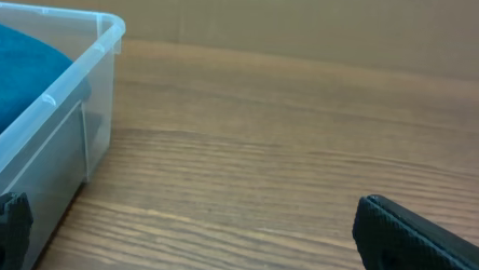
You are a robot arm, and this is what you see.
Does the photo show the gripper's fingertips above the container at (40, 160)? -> No.
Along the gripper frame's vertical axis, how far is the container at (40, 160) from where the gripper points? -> It's 53 mm down in the gripper's frame.
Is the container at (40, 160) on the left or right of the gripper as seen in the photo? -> Should be left.
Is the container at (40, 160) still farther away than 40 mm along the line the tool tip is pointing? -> yes
